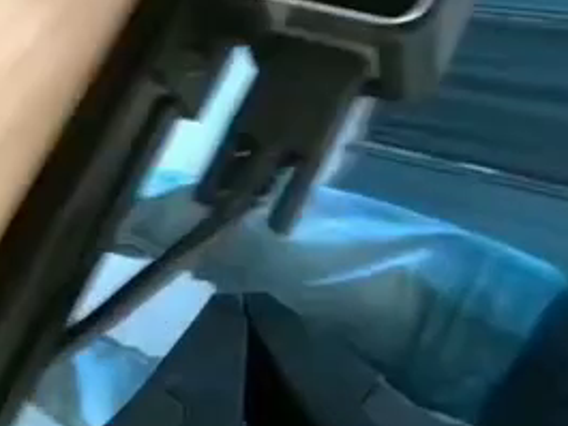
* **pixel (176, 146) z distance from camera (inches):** 6.4
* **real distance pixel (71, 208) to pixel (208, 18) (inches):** 2.1
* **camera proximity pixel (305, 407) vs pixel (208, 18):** pixel (305, 407)
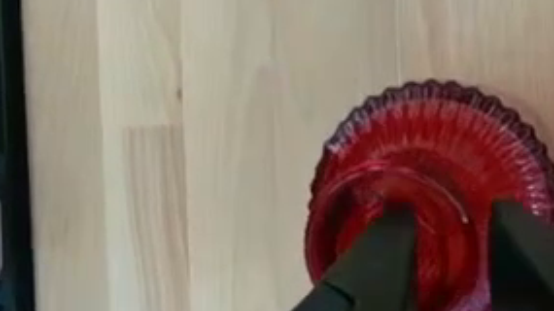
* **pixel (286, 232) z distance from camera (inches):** 11.6
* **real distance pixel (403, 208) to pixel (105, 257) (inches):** 10.5
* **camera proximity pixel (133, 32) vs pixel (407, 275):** pixel (407, 275)
